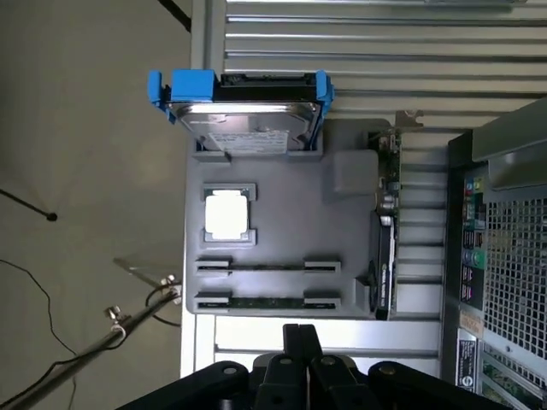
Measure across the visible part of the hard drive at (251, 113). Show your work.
Physical span ~ 10.9 cm
Opposite edges: (165, 112), (324, 114)
Apparent span = sqrt((324 - 165)**2 + (114 - 112)**2) = 159 px
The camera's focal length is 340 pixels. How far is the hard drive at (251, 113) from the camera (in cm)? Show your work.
Distance from the camera = focal length * physical span / apparent span = 340 * 10.9 / 159 = 23.3 cm
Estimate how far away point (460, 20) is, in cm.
36.3
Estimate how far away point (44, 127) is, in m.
1.273
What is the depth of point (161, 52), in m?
1.267
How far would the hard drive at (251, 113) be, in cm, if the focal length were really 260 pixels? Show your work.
Distance from the camera = focal length * physical span / apparent span = 260 * 10.9 / 159 = 17.8 cm
